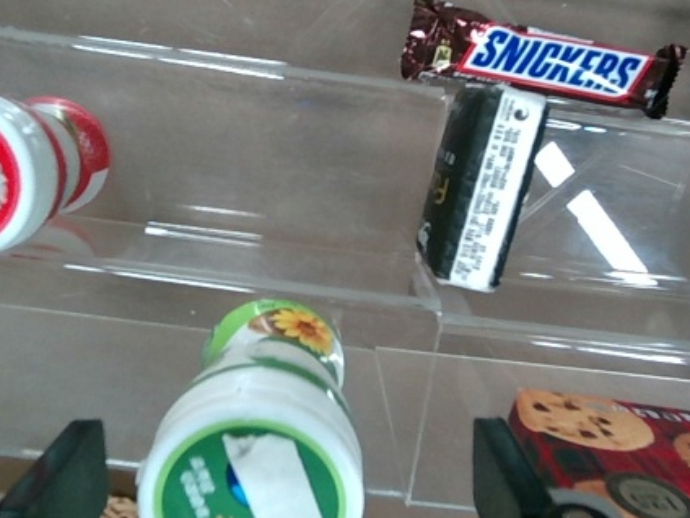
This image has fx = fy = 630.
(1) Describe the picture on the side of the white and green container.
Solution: It shows a yellow flower with a dark orange center.
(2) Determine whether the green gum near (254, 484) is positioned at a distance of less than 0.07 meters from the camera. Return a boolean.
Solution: false
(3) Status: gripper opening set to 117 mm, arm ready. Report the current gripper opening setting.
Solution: 117 mm
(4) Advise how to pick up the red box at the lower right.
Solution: Grip its sides gently without crushing it
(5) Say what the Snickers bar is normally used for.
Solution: Eating as a snack
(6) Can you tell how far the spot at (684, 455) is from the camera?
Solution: It's 0.207 meters away.
